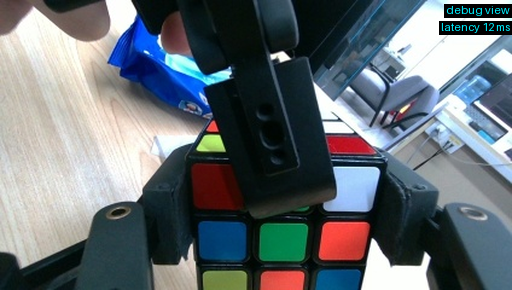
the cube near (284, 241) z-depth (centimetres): 7.7
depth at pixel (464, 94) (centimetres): 365.5
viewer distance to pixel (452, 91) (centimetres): 376.0
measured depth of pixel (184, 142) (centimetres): 22.7
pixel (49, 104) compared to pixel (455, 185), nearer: pixel (49, 104)
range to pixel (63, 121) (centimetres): 17.7
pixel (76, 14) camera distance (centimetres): 8.8
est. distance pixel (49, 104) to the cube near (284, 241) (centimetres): 19.1
